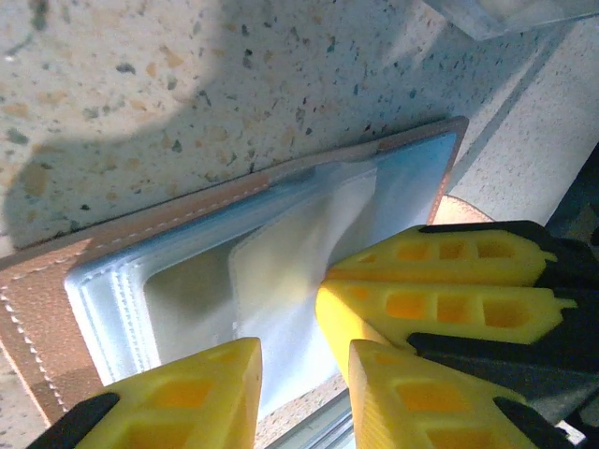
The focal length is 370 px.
From pixel <54, 172>, how far is pixel <387, 373>?
[A] 7.0 centimetres
[B] 15.2 centimetres
[C] 32.9 centimetres
[D] 3.2 centimetres
A
which is deeper pixel <368, 73> or pixel <387, 373>
[A] pixel <387, 373>
[B] pixel <368, 73>
B
From where this photo was taken, how far away is pixel <54, 172>?
[A] 6.0 centimetres
[B] 2.9 centimetres
[C] 0.7 centimetres
[D] 1.4 centimetres
A
How far away from the viewer does pixel <279, 96> sit?
[A] 8.4 centimetres
[B] 5.5 centimetres
A
Tell me the distance from the viewpoint to pixel <455, 288>.
[A] 9.6 centimetres
[B] 26.6 centimetres
[C] 16.0 centimetres
A
How far do you reckon pixel <368, 73> is from pixel <455, 288>?
[A] 1.5 centimetres
[B] 3.1 centimetres
[C] 6.3 centimetres
[D] 12.9 centimetres
C
What's the depth of pixel <164, 148> in this frame?
[A] 15.2 centimetres
[B] 10.4 centimetres
[C] 22.2 centimetres
[D] 7.1 centimetres
D
